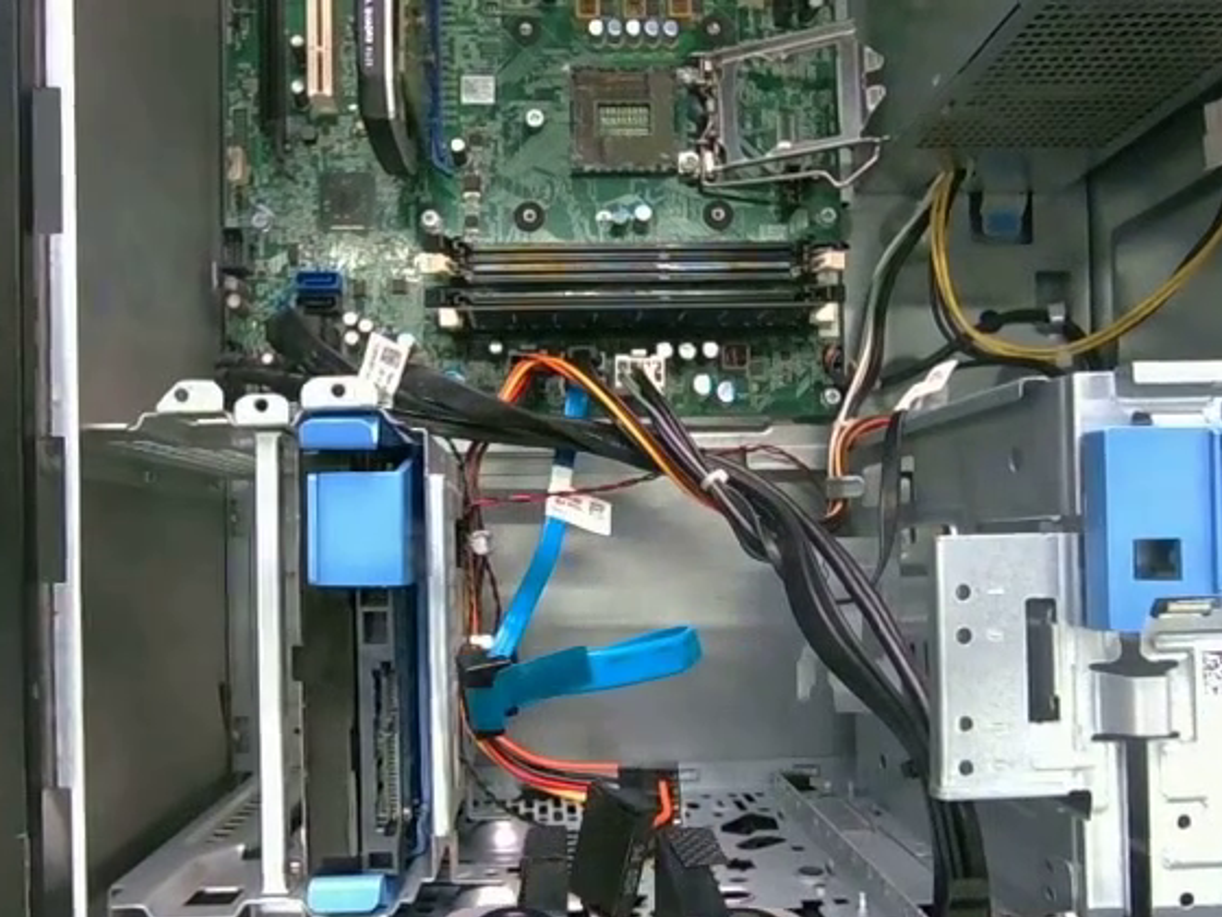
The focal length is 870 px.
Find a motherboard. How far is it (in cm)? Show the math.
Pixel: (481, 180)
Edges: (225, 197), (842, 210)
Apparent size = sqrt((842 - 225)**2 + (210 - 197)**2) = 617 px
Physical size ~ 24.3 cm
Distance from the camera = focal length * physical size / apparent size = 870 * 24.3 / 617 = 34.3 cm
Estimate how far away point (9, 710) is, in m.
0.18
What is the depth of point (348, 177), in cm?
33.8
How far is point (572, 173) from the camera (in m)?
0.34
